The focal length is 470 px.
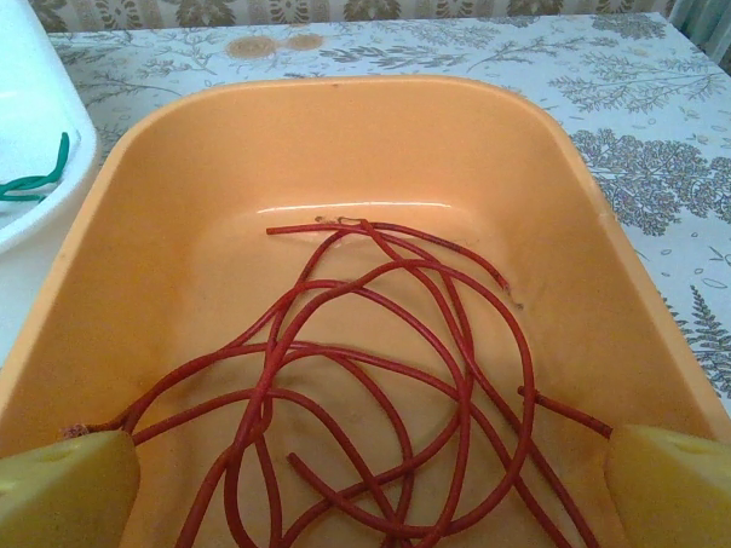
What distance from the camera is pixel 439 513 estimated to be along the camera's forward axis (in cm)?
14.6

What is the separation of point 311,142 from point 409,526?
0.152m

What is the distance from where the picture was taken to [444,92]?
196 millimetres

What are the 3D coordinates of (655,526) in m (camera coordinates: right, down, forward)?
(0.049, 0.043, 0.080)

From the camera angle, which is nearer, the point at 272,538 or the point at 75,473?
the point at 75,473

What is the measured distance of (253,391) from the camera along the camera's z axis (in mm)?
169

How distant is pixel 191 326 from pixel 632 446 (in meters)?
0.162

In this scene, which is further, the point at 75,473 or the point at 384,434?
the point at 384,434

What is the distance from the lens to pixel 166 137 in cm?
18.7

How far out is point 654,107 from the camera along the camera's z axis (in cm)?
30.1

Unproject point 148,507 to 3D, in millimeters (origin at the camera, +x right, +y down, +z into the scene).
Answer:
(-69, 74, 148)

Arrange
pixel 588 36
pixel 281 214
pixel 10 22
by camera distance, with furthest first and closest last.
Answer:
pixel 588 36 > pixel 10 22 > pixel 281 214

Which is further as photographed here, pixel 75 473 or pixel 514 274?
pixel 514 274

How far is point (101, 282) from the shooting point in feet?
0.483

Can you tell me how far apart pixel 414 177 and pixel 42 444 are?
174 mm

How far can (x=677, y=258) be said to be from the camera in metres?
0.218

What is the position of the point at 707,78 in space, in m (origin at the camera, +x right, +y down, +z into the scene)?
(0.238, -0.136, 0.324)

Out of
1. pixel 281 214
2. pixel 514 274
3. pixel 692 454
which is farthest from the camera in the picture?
pixel 281 214

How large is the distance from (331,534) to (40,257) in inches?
5.12

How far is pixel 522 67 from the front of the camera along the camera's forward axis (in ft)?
1.102

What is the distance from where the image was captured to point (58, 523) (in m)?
0.072

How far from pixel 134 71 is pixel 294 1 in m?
0.145

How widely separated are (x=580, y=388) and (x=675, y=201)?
151 millimetres
